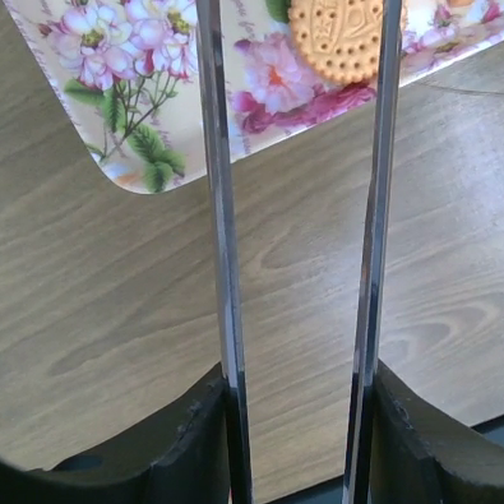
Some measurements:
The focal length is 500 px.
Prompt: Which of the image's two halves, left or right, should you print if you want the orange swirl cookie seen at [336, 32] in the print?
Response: Right.

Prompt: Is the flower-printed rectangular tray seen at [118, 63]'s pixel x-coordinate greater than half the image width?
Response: No.

